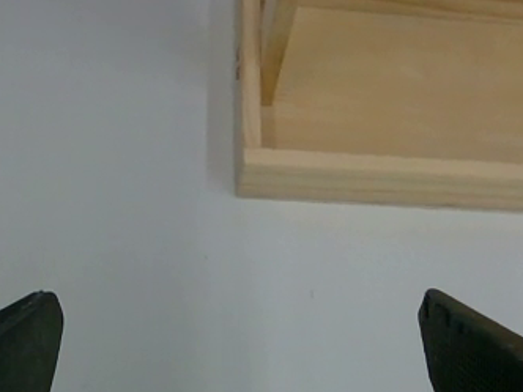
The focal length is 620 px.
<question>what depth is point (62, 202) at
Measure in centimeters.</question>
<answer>48 centimeters, roughly.</answer>
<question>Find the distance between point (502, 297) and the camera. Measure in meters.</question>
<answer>It's 0.49 meters away.</answer>
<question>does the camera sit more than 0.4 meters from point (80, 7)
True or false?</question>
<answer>True.</answer>
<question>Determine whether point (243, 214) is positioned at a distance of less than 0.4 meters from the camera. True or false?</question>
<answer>False.</answer>
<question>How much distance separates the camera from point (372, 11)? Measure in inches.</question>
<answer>Maybe 25 inches.</answer>
